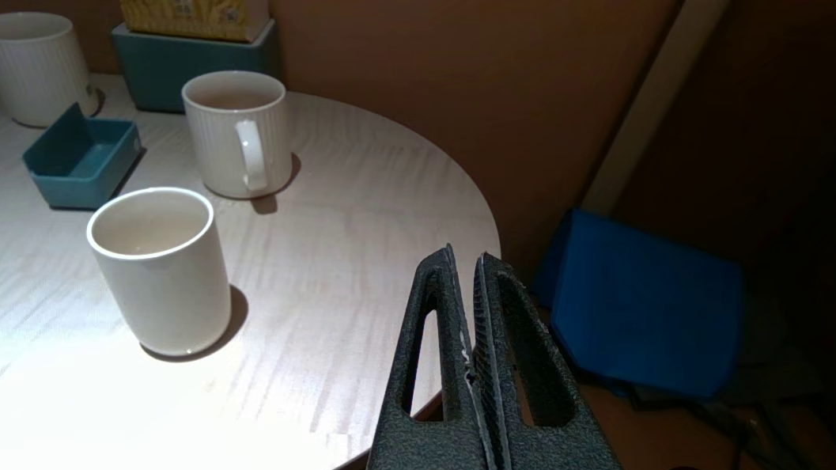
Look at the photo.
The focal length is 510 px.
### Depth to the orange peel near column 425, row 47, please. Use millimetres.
I can't spot any orange peel.

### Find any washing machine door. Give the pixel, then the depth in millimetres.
I don't see the washing machine door anywhere in the frame.

